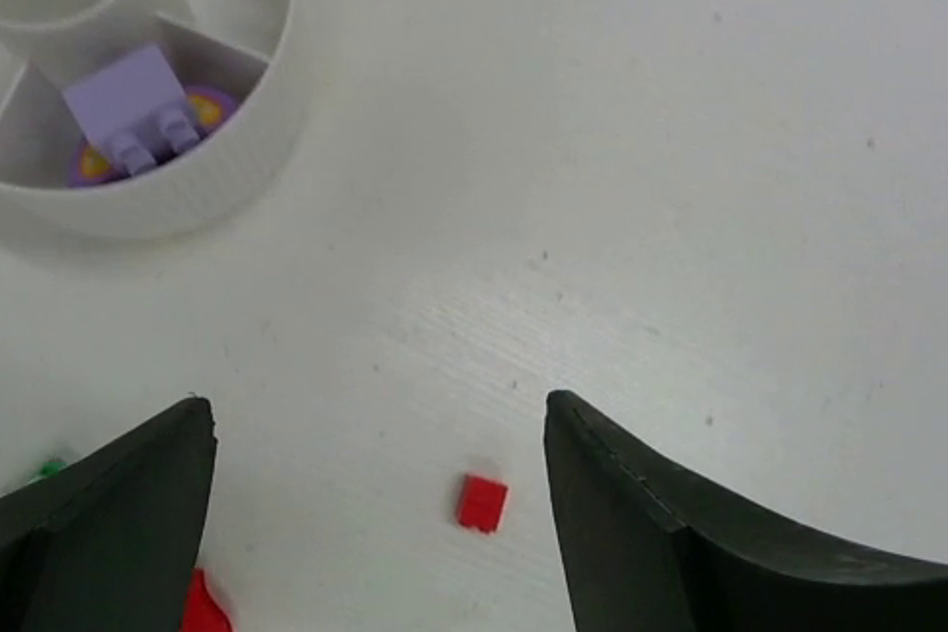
Horizontal centring requires the light purple lego at <131, 110> to move toward the right.
Measured against the red lego at <482, 502>, the light purple lego at <131, 110> falls to the left in the image.
Toward the light purple lego at <131, 110>, the red lego at <482, 502> must move in the image in this vertical direction: up.
